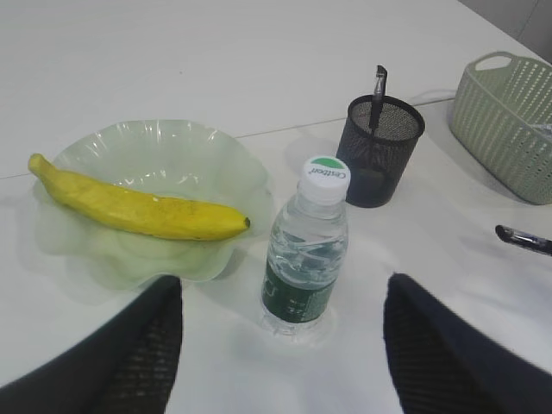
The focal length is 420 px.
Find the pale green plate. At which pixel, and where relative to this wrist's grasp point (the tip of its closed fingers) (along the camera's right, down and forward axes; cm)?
[165, 142], offset (-13.0, -8.9, 36.6)

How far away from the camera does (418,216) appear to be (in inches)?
20.02

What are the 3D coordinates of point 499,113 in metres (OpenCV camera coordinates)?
(0.275, -0.098, 0.528)

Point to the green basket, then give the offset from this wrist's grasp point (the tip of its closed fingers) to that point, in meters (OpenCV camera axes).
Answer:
(509, 129), offset (0.281, -0.109, 0.402)

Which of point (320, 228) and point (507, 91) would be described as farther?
point (507, 91)

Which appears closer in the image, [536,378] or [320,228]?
[536,378]

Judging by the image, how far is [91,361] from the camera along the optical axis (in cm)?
7.6

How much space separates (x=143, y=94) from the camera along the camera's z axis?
609mm

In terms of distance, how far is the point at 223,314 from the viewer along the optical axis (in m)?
0.39

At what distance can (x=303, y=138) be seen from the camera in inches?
23.03

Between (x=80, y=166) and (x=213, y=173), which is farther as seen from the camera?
(x=213, y=173)

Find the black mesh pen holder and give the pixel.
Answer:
[384,151]

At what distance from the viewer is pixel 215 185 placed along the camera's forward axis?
482 mm

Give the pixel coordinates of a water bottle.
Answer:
(306, 250)

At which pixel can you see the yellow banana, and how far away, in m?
(139, 210), 0.416 m

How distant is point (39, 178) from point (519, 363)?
1.292 ft

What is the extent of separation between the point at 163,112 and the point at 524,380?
0.57 m

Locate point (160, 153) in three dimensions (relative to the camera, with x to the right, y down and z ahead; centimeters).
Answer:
(-13.3, -4.6, 48.7)

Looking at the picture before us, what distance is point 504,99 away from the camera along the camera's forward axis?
0.66 m

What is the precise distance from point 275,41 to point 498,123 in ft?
1.34

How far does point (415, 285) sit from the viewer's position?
112mm

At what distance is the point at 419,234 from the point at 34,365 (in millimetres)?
396
